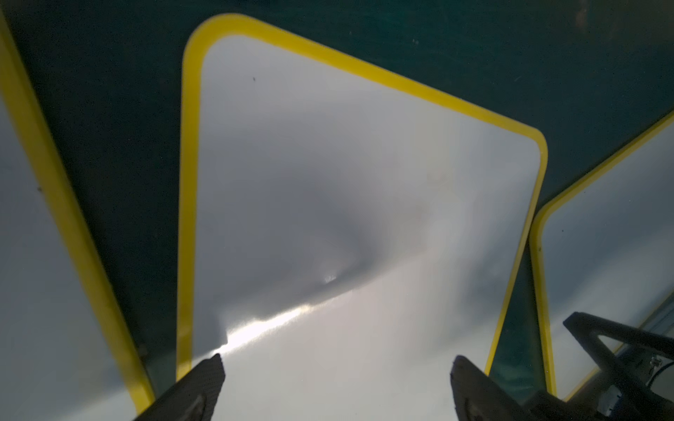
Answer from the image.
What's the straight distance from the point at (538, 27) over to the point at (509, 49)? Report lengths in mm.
25 mm.
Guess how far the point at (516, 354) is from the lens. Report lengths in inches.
8 in.
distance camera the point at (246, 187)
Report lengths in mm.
100 mm.
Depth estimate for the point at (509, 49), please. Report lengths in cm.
13 cm.
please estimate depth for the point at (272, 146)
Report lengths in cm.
10 cm.
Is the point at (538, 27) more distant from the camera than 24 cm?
No.
